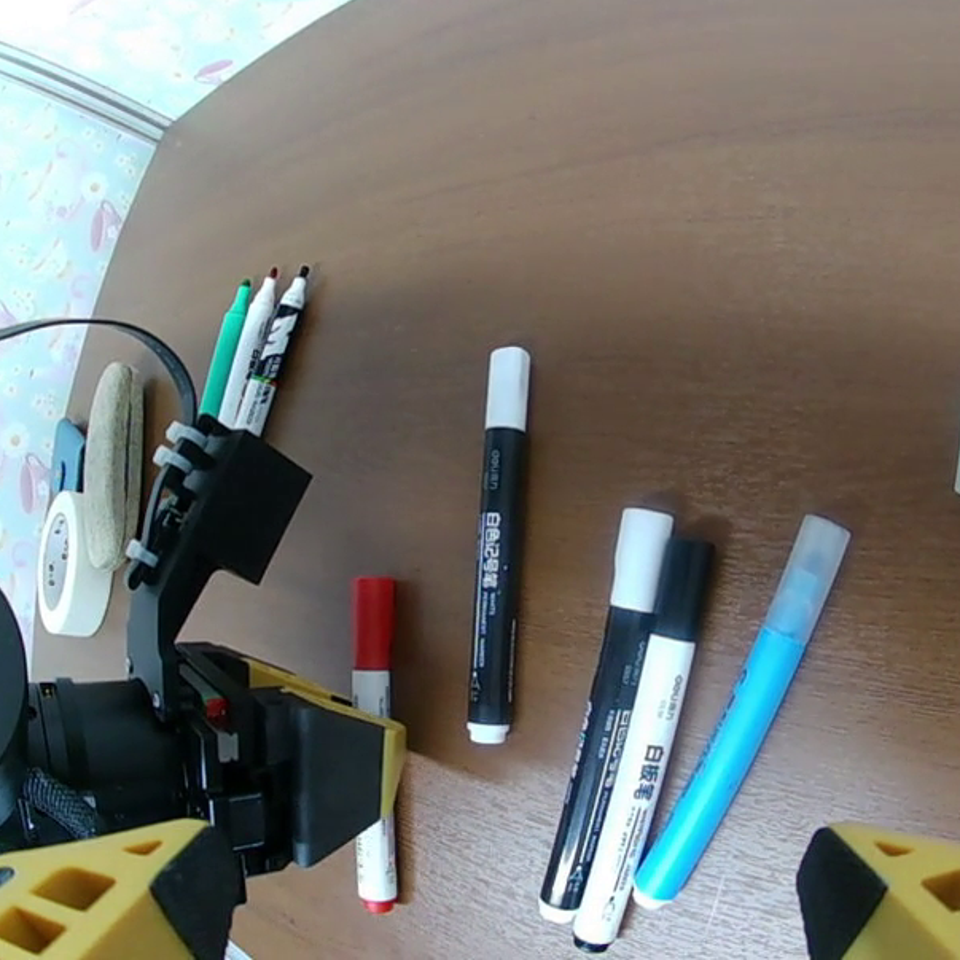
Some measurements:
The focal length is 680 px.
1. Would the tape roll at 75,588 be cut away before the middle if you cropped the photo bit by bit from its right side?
no
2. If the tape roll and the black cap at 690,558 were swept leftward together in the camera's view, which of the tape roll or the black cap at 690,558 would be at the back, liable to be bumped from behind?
the black cap
